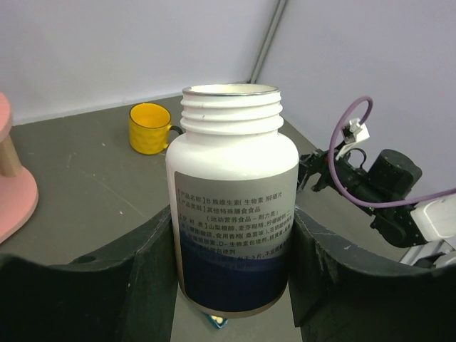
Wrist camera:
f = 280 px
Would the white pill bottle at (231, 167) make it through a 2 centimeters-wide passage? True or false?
False
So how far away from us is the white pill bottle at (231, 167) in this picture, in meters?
Approximately 0.087 meters
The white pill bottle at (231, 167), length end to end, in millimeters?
Approximately 90 millimeters
